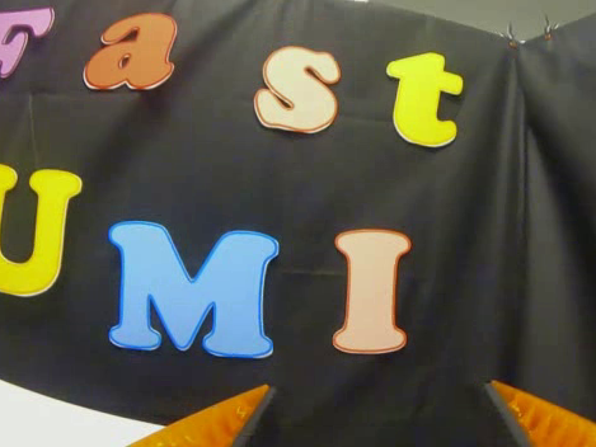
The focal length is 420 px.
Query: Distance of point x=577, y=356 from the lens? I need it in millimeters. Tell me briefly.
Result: Looks like 574 millimeters.
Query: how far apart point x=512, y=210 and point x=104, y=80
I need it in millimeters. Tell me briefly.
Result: ~968 millimeters
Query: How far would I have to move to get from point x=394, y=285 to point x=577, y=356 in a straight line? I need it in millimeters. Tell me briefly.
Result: Close to 402 millimeters.
